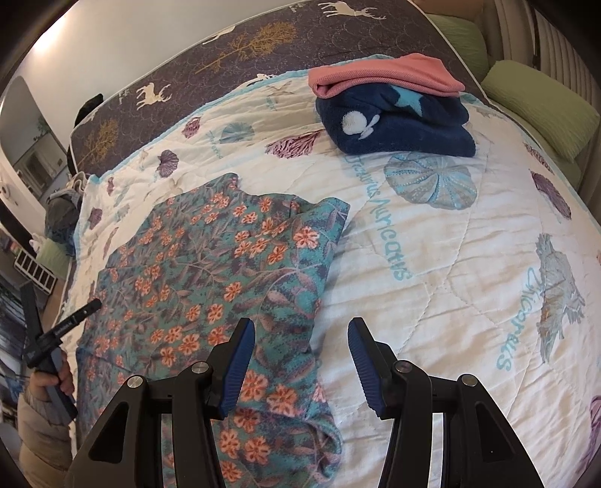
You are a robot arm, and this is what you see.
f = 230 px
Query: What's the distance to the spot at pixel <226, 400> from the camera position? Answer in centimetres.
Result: Roughly 6.6 centimetres from the viewpoint.
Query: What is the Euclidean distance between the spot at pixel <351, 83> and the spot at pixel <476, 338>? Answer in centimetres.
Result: 26.4 centimetres or so.
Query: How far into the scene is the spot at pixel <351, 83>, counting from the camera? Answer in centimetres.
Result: I'd estimate 19.3 centimetres.
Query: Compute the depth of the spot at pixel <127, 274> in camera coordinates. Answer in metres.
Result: I'd say 0.276 metres.
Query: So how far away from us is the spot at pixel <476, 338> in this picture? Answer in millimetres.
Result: That's 116 millimetres.
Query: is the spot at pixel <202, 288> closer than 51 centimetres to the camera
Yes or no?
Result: yes
